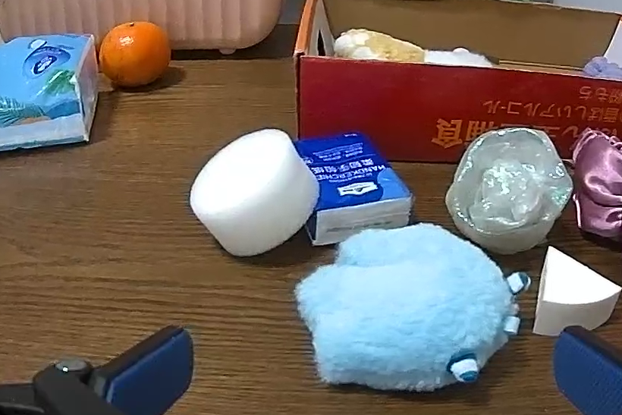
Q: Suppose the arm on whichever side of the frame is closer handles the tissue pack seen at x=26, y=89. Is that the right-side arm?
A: No.
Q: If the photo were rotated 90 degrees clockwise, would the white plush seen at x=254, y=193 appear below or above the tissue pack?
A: Below.
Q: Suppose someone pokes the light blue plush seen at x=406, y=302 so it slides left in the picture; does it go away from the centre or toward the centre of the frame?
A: Toward the centre.
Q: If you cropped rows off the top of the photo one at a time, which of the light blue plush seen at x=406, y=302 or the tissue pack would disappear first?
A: The tissue pack.
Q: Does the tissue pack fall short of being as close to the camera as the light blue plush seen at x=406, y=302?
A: Yes.
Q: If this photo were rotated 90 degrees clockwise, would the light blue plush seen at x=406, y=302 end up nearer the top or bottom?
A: Bottom.
